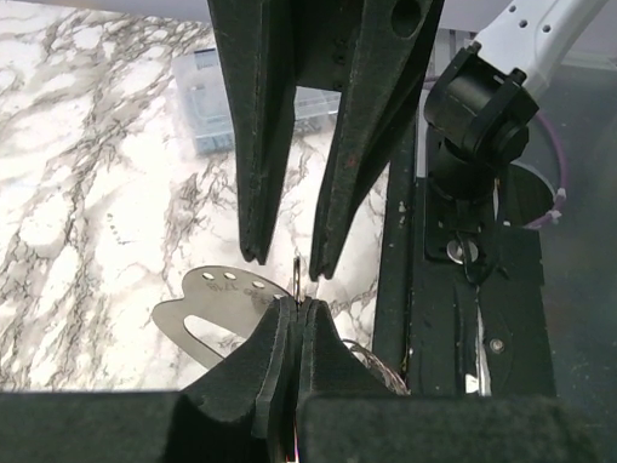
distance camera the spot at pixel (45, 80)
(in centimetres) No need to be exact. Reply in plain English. It's roughly 62cm from the lens.
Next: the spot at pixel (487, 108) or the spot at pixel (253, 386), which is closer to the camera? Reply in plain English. The spot at pixel (253, 386) sits closer.
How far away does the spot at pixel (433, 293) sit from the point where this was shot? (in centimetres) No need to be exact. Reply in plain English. Roughly 43cm from the viewpoint.
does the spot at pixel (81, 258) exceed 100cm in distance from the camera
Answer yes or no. No
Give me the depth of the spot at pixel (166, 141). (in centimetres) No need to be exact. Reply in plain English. It's about 55cm away.
